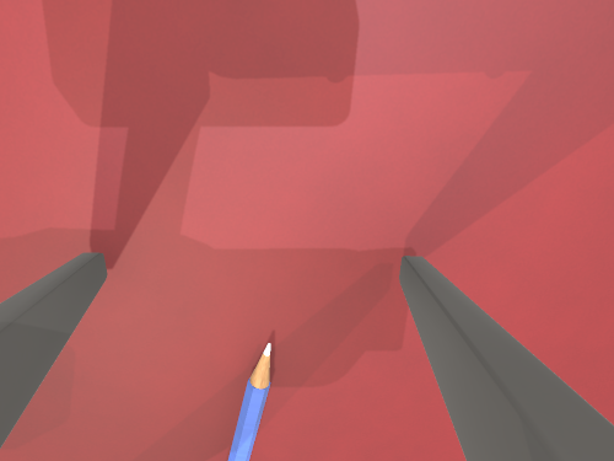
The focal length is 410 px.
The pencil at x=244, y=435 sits 14.0 cm from the camera.
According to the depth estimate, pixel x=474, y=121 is 10.8 cm from the camera.
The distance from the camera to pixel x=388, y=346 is 13.8 cm.
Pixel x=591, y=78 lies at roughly 10.6 cm from the camera.
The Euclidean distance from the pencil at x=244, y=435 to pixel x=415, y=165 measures 10.6 cm.
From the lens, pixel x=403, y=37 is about 9.8 cm away.
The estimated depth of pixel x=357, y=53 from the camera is 9.9 cm.
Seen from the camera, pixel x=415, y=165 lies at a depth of 11.2 cm.
